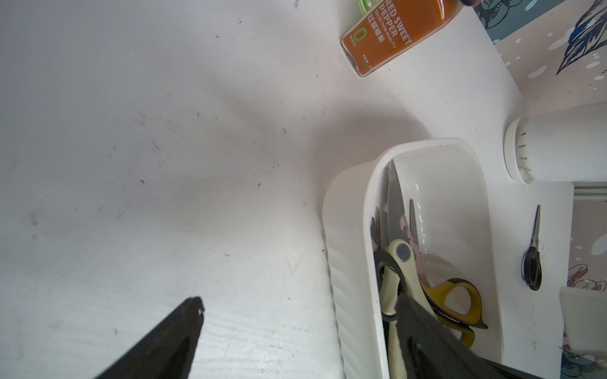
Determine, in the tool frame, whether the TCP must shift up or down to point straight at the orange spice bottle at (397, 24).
up
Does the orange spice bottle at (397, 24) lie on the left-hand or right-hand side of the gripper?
right
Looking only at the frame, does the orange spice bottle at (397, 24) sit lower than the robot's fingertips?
no
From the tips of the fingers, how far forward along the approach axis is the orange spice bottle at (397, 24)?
13.8 cm
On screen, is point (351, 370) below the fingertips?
yes
